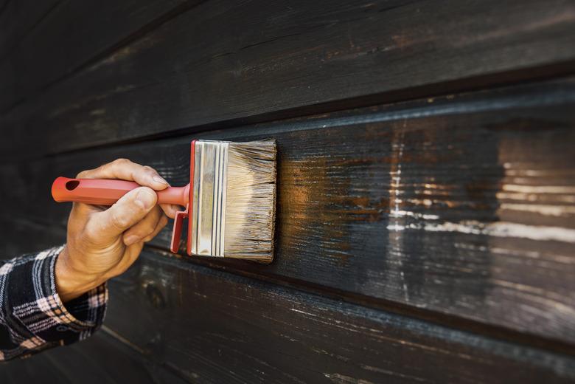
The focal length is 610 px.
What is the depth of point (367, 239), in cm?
47.7
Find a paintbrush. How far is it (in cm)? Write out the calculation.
Position in the image: (208, 199)
Edge pixels: (51, 190), (275, 201)
Apparent size = sqrt((275 - 51)^2 + (201 - 190)^2) = 224 px
Physical size: about 19.0 cm
Distance = focal length * physical size / apparent size = 610 * 19.0 / 224 = 51.7 cm
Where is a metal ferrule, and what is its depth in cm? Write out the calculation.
Position in the image: (208, 198)
Edge pixels: (207, 255), (211, 142)
Apparent size = sqrt((211 - 207)^2 + (255 - 142)^2) = 113 px
Physical size: about 9.5 cm
Distance = focal length * physical size / apparent size = 610 * 9.5 / 113 = 51.3 cm
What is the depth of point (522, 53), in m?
0.397
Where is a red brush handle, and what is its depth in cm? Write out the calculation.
Position in the image: (109, 190)
Edge pixels: (51, 189), (187, 195)
Apparent size = sqrt((187 - 51)^2 + (195 - 189)^2) = 136 px
Physical size: about 12.3 cm
Distance = focal length * physical size / apparent size = 610 * 12.3 / 136 = 55.2 cm
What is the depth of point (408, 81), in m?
0.449
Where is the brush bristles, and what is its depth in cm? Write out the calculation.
Position in the image: (251, 200)
Edge pixels: (249, 258), (252, 141)
Apparent size = sqrt((252 - 249)^2 + (258 - 141)^2) = 117 px
Physical size: about 10.0 cm
Distance = focal length * physical size / apparent size = 610 * 10.0 / 117 = 52.1 cm
